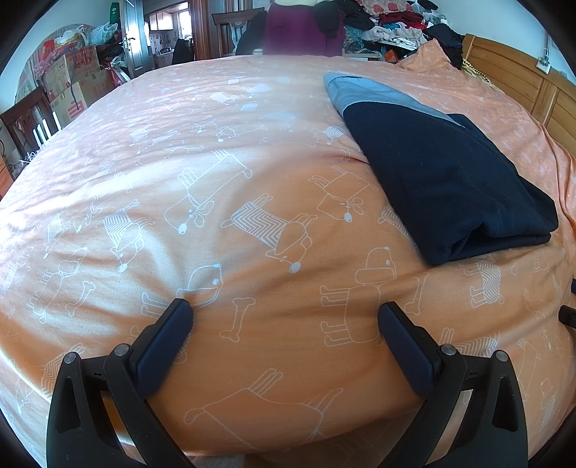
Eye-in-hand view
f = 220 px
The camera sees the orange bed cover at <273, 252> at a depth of 11.6 cm.
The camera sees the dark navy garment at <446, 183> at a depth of 11.6 cm.
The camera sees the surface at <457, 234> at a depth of 9.8 cm.
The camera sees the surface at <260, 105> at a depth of 26.8 cm.
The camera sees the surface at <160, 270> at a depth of 10.9 cm.
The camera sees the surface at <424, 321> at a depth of 9.6 cm.
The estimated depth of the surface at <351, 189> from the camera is 14.8 cm.
